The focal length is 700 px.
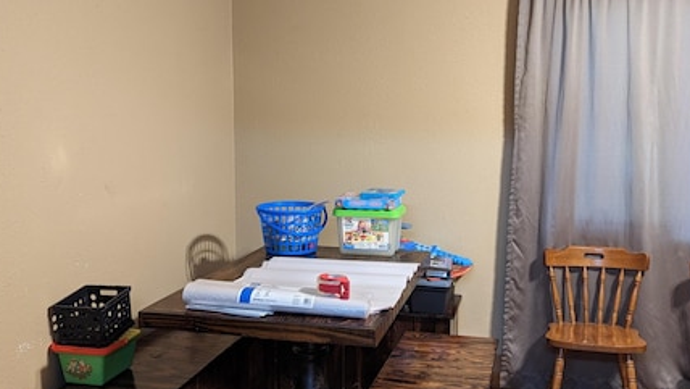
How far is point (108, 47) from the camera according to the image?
2.53 meters

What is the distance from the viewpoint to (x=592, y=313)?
10.7 feet

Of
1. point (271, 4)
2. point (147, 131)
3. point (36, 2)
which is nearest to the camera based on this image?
point (36, 2)

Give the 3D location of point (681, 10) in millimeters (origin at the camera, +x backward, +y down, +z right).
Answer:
(-2987, -791, 1446)

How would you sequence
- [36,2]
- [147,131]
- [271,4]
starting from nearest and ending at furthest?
[36,2] < [147,131] < [271,4]

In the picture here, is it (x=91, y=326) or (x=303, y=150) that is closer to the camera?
(x=91, y=326)

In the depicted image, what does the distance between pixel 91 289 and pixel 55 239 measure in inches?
9.7

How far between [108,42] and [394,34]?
1.42 meters

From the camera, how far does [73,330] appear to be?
7.42 ft

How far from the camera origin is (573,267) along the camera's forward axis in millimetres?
3209

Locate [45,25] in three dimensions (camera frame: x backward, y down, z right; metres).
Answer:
(-2.21, -0.53, -0.93)

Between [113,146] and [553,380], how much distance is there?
2039 mm

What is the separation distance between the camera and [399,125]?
3.46 meters

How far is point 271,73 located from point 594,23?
156cm

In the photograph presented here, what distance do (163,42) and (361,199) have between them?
3.47 feet

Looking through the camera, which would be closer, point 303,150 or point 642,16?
point 642,16

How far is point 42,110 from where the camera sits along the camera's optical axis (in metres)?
2.20

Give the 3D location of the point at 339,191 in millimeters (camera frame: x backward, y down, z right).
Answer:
(-3572, -17, -28)

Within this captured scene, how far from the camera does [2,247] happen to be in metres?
2.06

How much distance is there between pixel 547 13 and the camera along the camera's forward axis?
123 inches

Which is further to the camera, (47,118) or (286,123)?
(286,123)

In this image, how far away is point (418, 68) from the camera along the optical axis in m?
3.41

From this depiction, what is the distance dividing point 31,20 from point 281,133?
5.24 ft
